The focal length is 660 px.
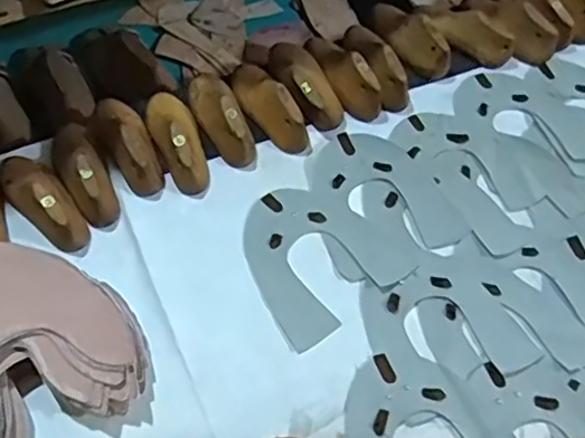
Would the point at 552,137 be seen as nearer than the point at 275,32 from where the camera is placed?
Yes

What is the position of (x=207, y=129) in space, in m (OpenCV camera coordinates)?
(-0.097, -0.103, 0.755)

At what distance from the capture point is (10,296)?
58.6 centimetres

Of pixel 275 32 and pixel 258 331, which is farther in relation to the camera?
pixel 275 32

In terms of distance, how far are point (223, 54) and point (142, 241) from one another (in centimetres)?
43.5

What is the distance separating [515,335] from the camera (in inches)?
25.52

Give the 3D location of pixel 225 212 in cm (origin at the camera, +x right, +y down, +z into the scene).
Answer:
(-7.3, -0.7, 71.3)

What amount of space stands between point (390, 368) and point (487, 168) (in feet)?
0.884

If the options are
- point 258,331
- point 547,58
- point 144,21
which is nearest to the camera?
point 258,331

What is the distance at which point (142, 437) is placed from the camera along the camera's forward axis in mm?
585

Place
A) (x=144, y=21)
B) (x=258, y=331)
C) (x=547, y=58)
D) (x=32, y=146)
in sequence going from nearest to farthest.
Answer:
(x=258, y=331), (x=32, y=146), (x=547, y=58), (x=144, y=21)

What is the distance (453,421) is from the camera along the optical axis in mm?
599

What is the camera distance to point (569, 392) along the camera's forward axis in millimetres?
619

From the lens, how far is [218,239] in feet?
2.278

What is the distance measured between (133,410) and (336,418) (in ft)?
0.607

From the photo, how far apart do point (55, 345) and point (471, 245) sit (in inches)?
16.69

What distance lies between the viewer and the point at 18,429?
1.880 feet

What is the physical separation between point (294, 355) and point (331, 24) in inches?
25.11

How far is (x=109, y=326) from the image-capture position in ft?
1.911

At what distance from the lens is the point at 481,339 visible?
0.644 m

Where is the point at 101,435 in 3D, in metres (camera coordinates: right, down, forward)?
(-0.170, 0.192, 0.585)

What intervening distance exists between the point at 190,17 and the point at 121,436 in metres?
0.706

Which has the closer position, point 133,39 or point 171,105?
point 171,105
